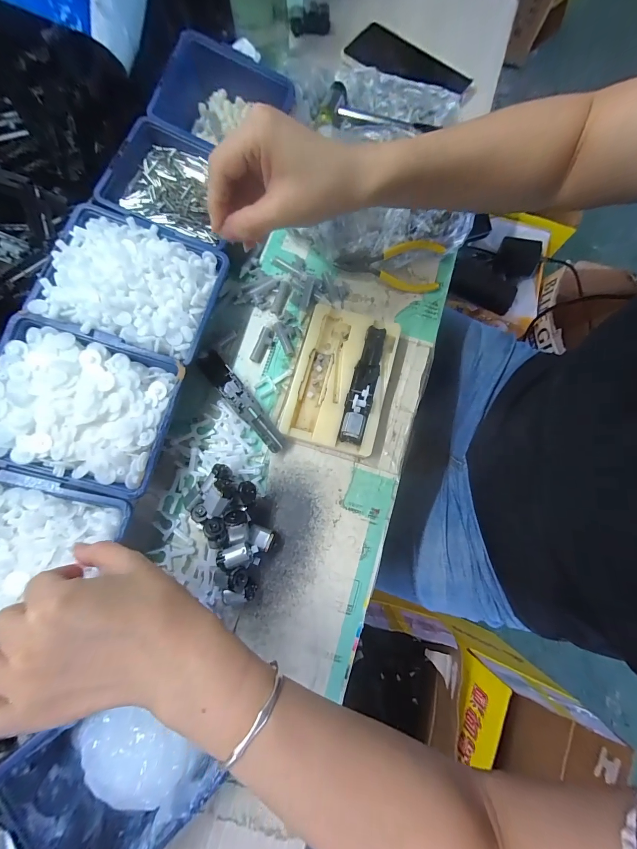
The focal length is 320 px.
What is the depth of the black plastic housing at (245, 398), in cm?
31.2
